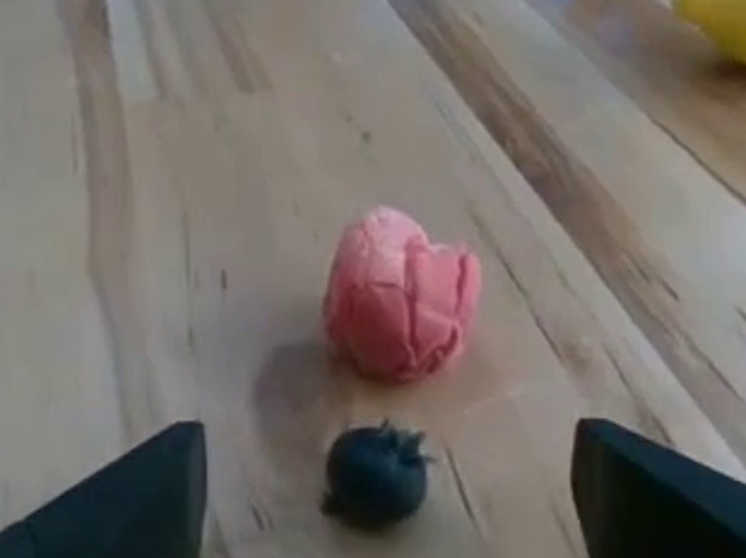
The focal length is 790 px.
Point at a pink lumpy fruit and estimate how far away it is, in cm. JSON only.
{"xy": [400, 292], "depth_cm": 12.7}
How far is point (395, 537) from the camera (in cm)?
11.9
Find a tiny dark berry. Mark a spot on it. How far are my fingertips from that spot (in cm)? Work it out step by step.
Where the fingertips would meet: at (403, 459), depth ~ 10.9 cm
Tiny dark berry: at (379, 475), depth ~ 11.6 cm
Ahead = object depth - fingertip depth = 11.6 - 10.9 = 0.7 cm
Right of the fingertips ~ -0.3 cm
Down from the fingertips ~ 0.3 cm
Straight-line distance = sqrt(ahead**2 + right**2 + down**2) = sqrt(0.7**2 + (-0.3)**2 + 0.3**2) = 0.8 cm
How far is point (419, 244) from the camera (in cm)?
13.2
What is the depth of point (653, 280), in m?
0.16
